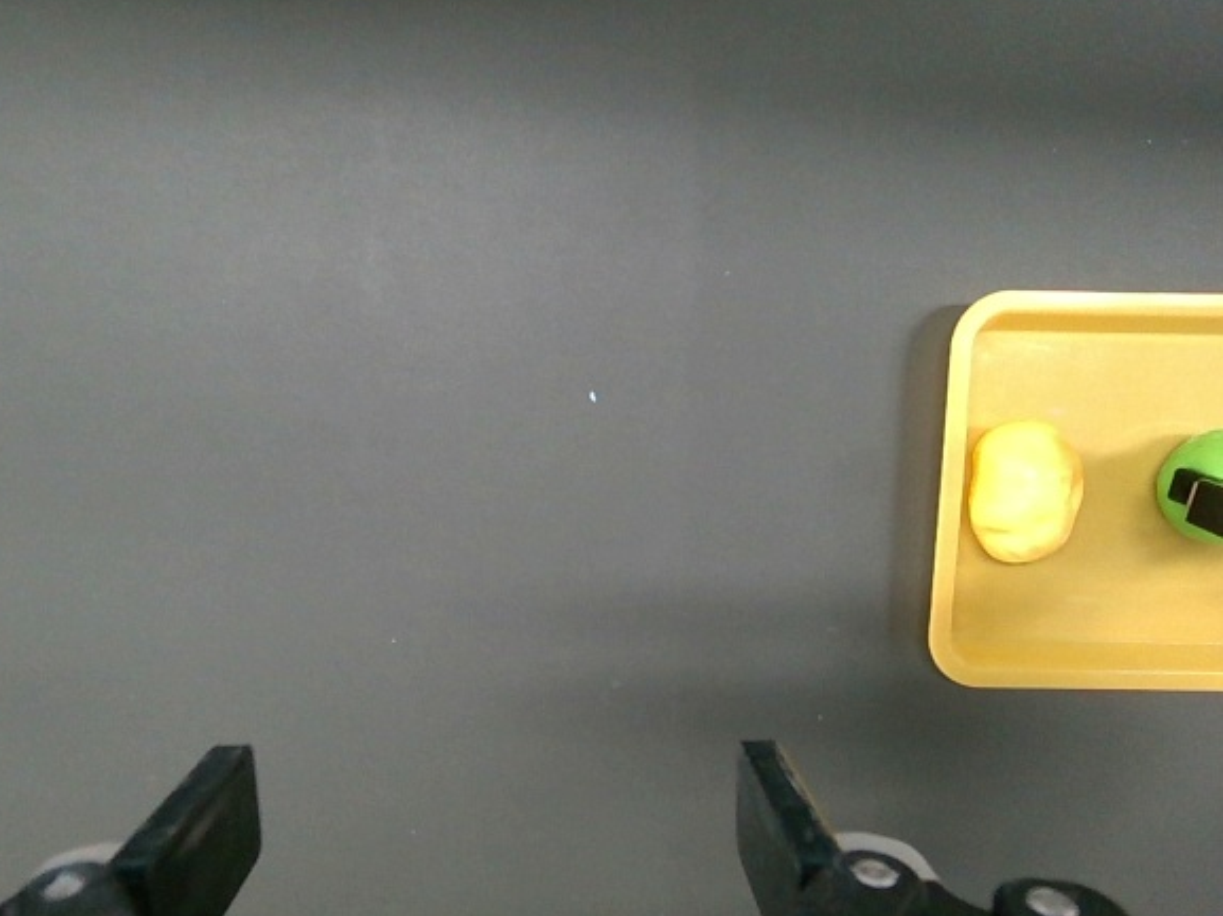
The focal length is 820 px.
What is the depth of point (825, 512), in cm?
57.0
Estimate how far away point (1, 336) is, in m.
0.560
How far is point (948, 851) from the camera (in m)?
0.601
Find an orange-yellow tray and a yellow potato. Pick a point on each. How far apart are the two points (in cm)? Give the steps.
Orange-yellow tray: pixel (1122, 370), depth ≈ 55.1 cm
Yellow potato: pixel (1026, 471), depth ≈ 51.5 cm
Difference in the image plane ≈ 11.1 cm
Depth difference = 55.1 - 51.5 = 3.6 cm
Straight-line distance = √(difference in the image plane² + depth difference²) = √(11.1² + 3.6²) = 11.7 cm
